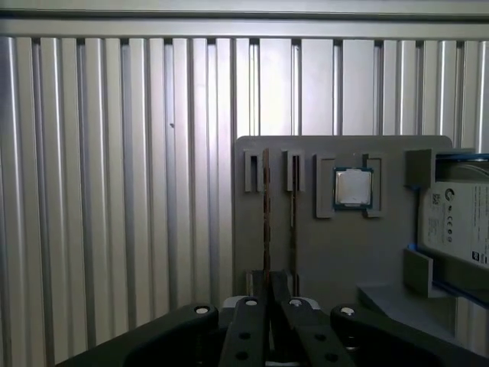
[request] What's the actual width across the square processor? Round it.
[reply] 0.03 metres
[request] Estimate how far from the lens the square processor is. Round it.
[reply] 0.27 metres
